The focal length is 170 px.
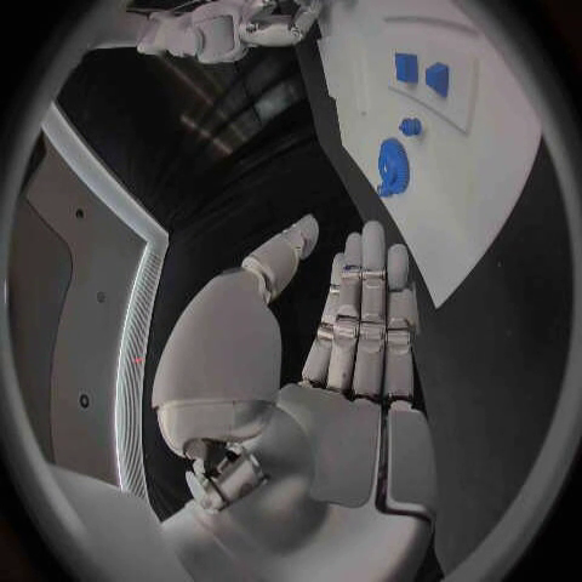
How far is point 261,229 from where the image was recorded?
3.517 ft

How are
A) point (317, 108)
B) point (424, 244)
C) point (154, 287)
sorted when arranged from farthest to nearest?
point (154, 287), point (317, 108), point (424, 244)

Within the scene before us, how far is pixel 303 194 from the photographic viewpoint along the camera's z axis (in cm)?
105.5

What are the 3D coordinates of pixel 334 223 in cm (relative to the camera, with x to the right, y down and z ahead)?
(24.4, -32.0, 91.8)

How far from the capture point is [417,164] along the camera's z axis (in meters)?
0.129

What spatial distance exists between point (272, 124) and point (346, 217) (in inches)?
35.31

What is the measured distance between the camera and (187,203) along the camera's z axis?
1437 mm

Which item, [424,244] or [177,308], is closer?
[424,244]

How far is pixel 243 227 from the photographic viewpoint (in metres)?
1.136

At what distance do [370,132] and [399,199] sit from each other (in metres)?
0.103

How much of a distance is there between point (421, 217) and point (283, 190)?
3.684ft

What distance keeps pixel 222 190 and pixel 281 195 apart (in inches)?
27.28

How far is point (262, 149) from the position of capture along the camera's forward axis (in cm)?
123.6

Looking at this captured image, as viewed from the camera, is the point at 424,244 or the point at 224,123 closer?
the point at 424,244

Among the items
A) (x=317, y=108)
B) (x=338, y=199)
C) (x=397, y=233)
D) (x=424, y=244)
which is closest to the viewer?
(x=424, y=244)

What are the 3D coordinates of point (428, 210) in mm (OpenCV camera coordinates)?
(155, -74, 140)

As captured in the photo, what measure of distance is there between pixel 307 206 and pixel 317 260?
338mm

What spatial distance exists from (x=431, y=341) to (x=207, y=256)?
1.337m

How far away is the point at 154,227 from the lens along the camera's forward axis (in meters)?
1.336

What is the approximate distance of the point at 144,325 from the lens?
109.2cm

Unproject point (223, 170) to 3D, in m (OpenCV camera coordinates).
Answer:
(-0.638, -0.905, 1.299)

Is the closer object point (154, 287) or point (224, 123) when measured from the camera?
point (224, 123)

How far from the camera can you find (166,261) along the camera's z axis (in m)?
1.380
